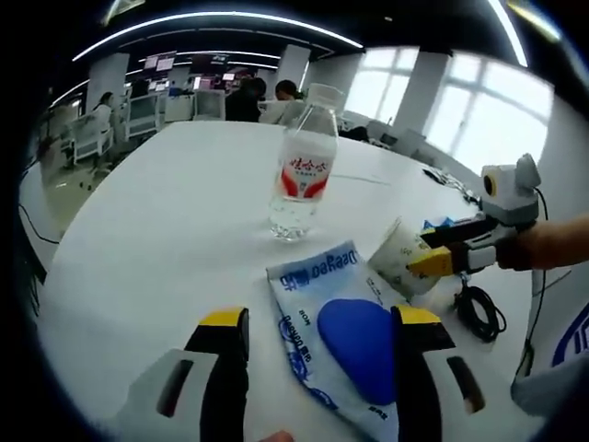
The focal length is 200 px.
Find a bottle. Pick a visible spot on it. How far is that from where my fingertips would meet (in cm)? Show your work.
Where the fingertips would meet: pixel (310, 302), depth ≈ 12.4 cm
Bottle: pixel (309, 147), depth ≈ 16.5 cm
Ahead = object depth - fingertip depth = 16.5 - 12.4 = 4.1 cm
Right of the fingertips ≈ -0.1 cm
Down from the fingertips ≈ -12.2 cm
Distance = √(ahead² + right² + down²) = √(4.1² + (-0.1)² + (-12.2)²) = 12.9 cm
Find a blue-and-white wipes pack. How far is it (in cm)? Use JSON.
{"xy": [306, 284], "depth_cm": 17.8}
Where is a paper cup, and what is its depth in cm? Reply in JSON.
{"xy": [403, 246], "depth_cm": 19.2}
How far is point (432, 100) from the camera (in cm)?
205.2
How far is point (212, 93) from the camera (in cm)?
135.6
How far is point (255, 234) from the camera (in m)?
0.231
